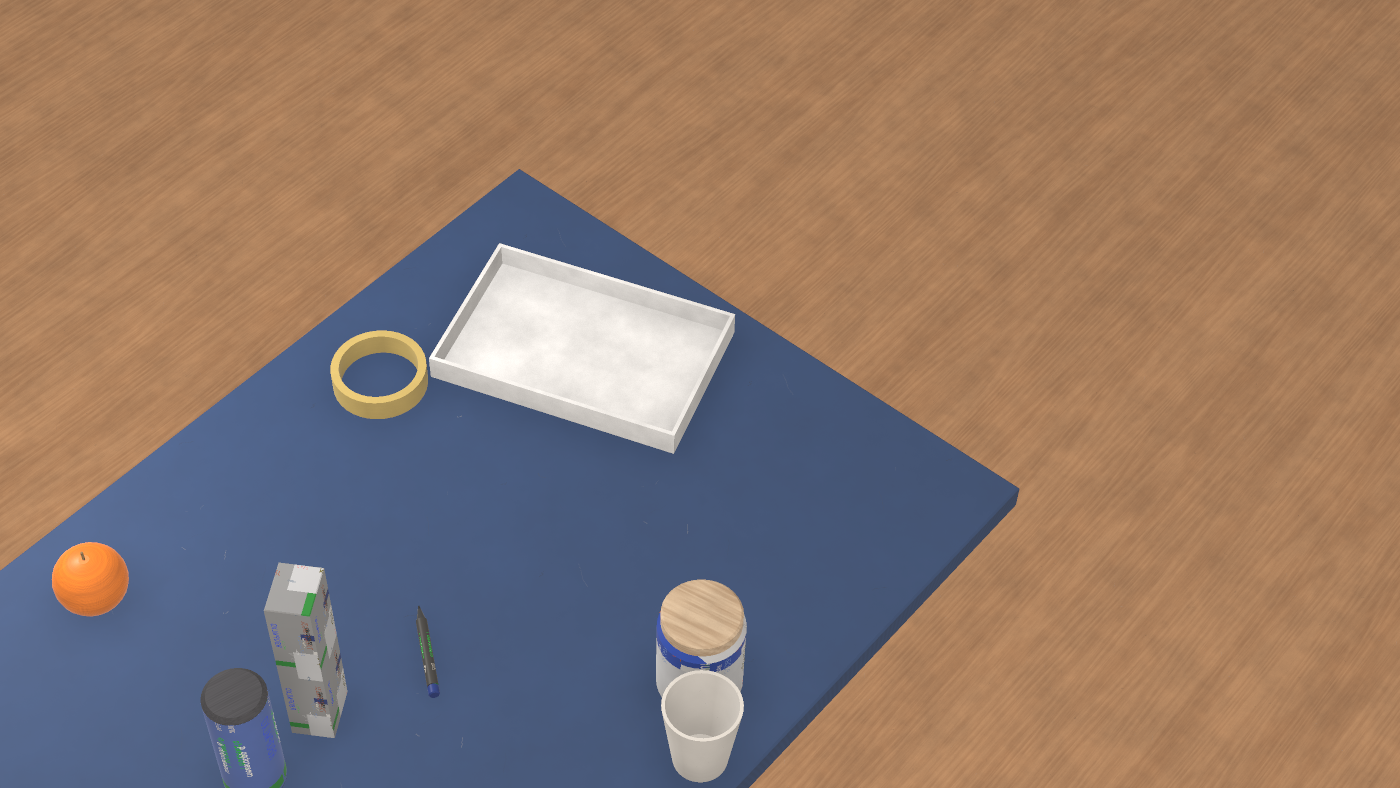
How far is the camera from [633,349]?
2.16m

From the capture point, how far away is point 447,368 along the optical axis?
211.3cm

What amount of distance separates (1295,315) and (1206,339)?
146mm

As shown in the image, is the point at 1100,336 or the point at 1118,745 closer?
the point at 1118,745

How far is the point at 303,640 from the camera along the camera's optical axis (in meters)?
1.76

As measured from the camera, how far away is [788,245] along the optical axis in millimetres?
3270

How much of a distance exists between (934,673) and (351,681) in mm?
1078

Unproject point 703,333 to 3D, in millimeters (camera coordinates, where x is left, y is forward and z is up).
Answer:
(-3, 2173, 60)

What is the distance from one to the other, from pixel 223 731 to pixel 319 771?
0.14m

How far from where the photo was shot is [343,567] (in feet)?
6.52

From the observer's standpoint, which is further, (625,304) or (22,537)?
(22,537)

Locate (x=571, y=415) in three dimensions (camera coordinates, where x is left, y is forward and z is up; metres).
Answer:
(0.123, 2.095, -0.021)

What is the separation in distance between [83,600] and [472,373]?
42.3 cm

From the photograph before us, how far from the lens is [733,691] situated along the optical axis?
5.974 ft

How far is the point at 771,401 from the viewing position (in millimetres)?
2124

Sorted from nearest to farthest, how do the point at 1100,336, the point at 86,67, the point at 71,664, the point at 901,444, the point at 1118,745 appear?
the point at 71,664
the point at 901,444
the point at 1118,745
the point at 1100,336
the point at 86,67

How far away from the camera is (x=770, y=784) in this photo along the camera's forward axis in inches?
106.00
